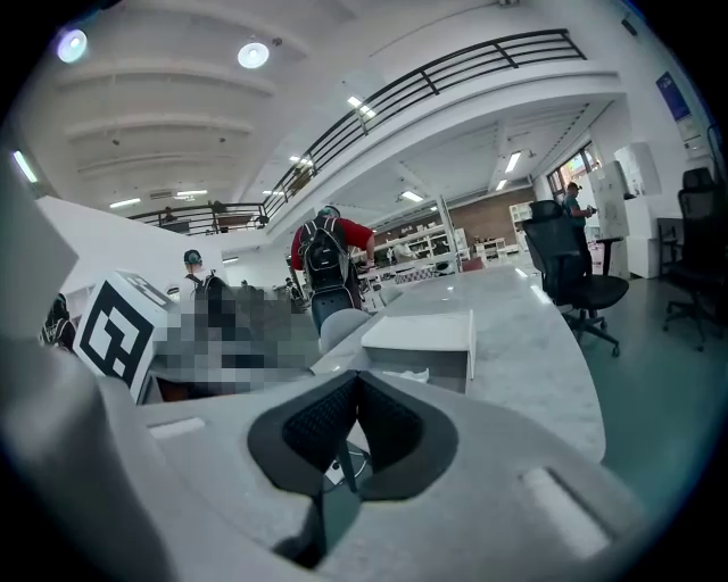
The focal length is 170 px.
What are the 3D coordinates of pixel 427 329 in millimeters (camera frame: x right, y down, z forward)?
(147, 93, 371)

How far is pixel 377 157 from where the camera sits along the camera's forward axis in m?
2.197

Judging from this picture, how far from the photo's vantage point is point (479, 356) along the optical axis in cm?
31.5

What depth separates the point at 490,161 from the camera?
9.377ft

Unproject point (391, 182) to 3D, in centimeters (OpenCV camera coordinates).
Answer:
(65.6, -237.0, 345.5)

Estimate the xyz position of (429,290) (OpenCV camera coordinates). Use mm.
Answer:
(386, 12, 952)

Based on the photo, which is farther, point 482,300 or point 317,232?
point 317,232

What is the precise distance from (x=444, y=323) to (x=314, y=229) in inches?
47.48

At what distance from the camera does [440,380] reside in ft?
0.943

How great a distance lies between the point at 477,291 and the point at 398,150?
2362 millimetres

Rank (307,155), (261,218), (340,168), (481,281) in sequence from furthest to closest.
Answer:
(261,218), (307,155), (340,168), (481,281)

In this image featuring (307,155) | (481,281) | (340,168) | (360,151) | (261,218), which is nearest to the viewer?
(481,281)

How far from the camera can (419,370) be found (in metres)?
0.329

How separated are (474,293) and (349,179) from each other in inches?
107.67

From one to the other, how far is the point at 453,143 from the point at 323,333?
11.944 feet

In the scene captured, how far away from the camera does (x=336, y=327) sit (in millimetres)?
726

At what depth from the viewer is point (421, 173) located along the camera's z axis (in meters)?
3.296

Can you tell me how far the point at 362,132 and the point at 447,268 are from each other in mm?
2744

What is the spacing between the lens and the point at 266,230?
14.552 ft

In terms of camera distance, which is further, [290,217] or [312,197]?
[290,217]

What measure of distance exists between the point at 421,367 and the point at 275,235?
16.244 feet

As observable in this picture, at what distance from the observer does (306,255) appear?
119.4cm
